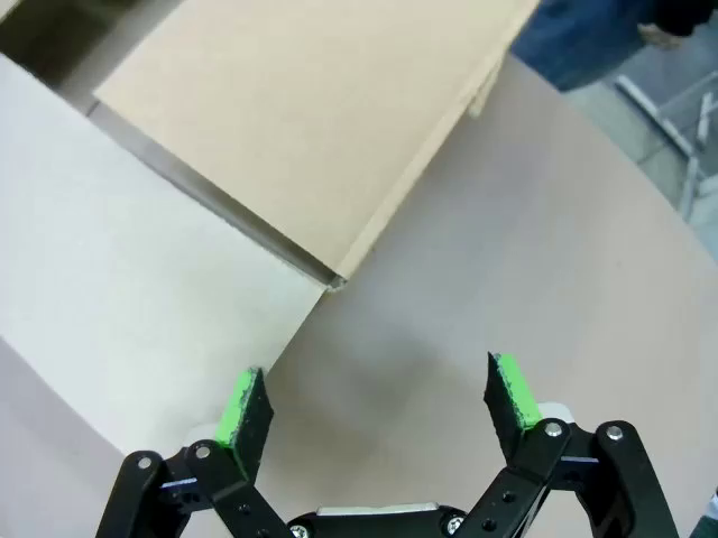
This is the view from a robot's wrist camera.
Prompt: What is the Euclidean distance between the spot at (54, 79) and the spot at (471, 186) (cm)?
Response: 36.8

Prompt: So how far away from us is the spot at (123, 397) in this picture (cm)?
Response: 13.8

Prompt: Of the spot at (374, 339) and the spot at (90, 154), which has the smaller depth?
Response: spot at (90, 154)

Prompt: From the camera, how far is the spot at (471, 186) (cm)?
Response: 27.7

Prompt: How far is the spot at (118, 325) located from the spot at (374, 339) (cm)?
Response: 15.6

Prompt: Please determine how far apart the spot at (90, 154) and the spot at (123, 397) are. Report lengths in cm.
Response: 10.5

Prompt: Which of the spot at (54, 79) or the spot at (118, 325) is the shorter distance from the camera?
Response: spot at (118, 325)

